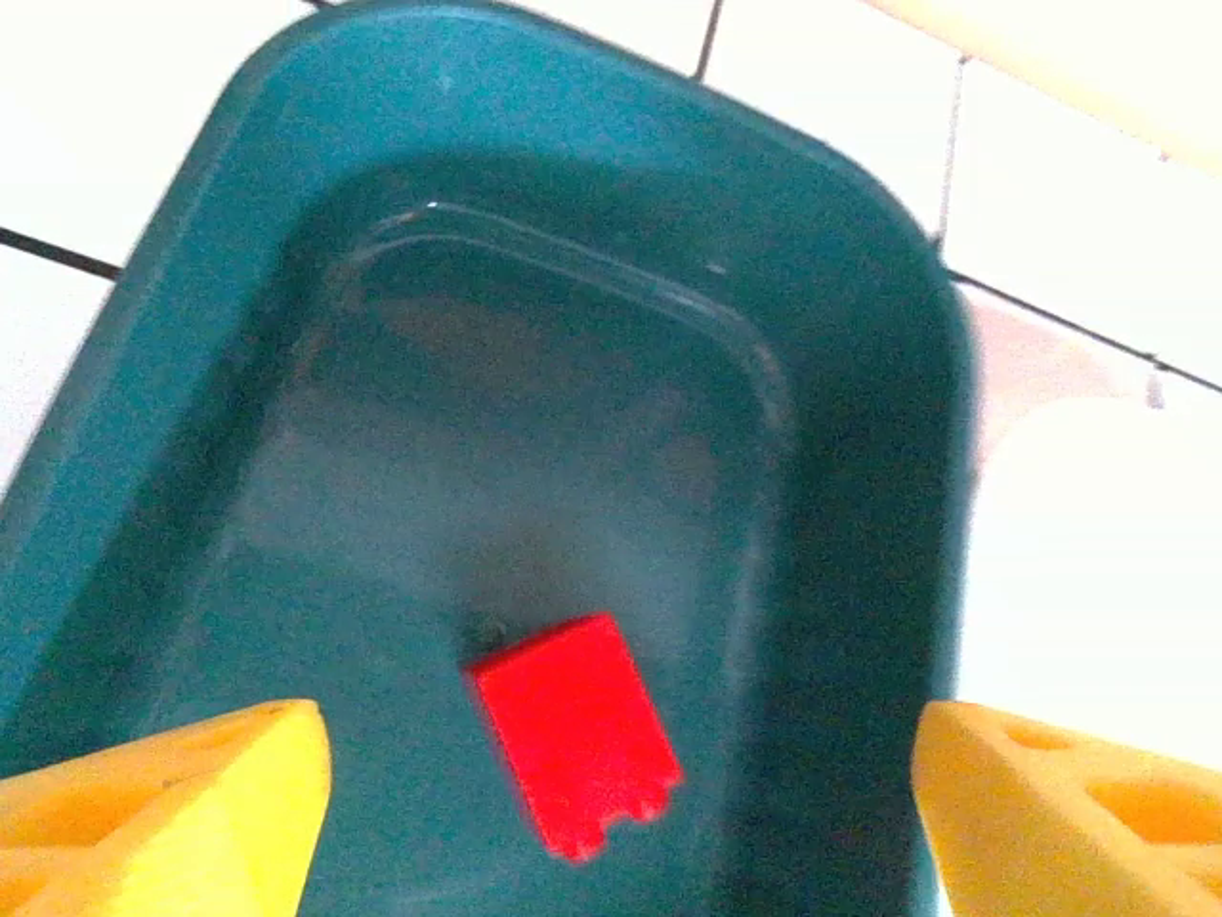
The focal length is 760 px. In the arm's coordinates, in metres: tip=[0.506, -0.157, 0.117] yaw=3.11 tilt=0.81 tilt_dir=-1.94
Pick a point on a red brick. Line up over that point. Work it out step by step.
Red brick: pixel (575, 734)
Spot straight below the gripper: (508, 719)
Gap right in the picture ≈ 0.014 m
Gap up in the picture ≈ -0.004 m
Picture right, in the arm's axes = (cos(yaw), sin(yaw)) = (cos(3.11), sin(3.11)) = (-1.000, 0.032)
Picture up, in the arm's axes = (-sin(yaw), cos(yaw)) = (-0.032, -1.000)
Move = gap right * picture right + gap up * picture up = 0.014 * (-1.000, 0.032) + (-0.004) * (-0.032, -1.000) = (-0.014, 0.004) m
Goal = tip + move = (0.506, -0.157) + (-0.014, 0.004) = (0.492, -0.153) m
Length of the move = sqrt((-0.014)^2 + 0.004^2) = 0.015 m
Already lined up (within 0.02 m)? 0.015 < 0.02, so yes
